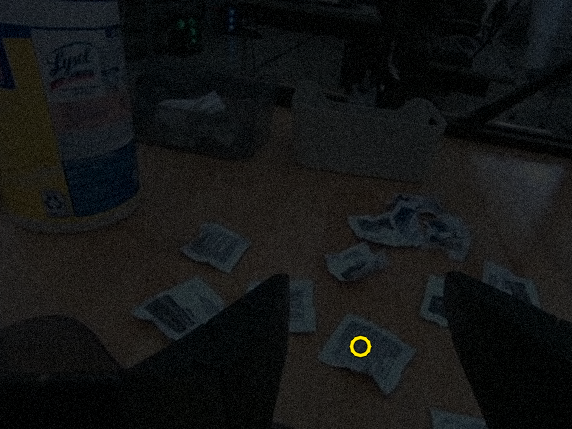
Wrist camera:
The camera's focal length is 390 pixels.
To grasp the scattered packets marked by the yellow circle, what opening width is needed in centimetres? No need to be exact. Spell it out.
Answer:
five centimetres
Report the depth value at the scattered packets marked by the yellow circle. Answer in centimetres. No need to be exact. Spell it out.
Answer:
twenty-six centimetres
